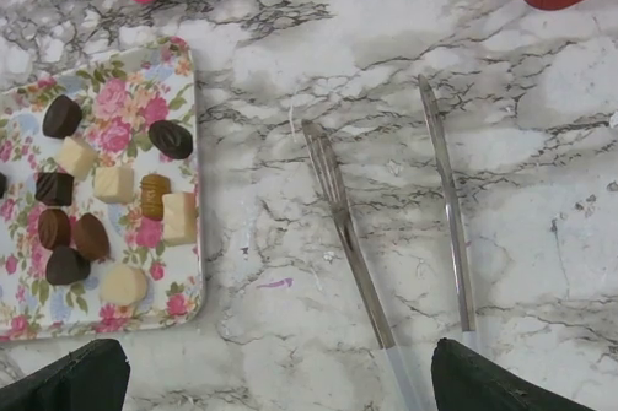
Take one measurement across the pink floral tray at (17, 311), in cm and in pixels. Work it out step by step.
Physical span ≈ 21.5 cm
Opposite edges: (53, 76), (72, 335)
Span in the image = √((72 − 53)² + (335 − 76)²) = 260 px
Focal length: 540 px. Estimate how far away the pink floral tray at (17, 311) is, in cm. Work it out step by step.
Depth = focal length × physical span ÷ span in the image = 540 × 21.5 ÷ 260 = 44.7 cm
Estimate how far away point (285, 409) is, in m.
0.351
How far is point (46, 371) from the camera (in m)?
0.117
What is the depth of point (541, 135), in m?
0.301
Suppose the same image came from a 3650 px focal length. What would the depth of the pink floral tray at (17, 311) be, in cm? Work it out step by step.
Depth = focal length × physical span ÷ span in the image = 3650 × 21.5 ÷ 260 = 301.8 cm
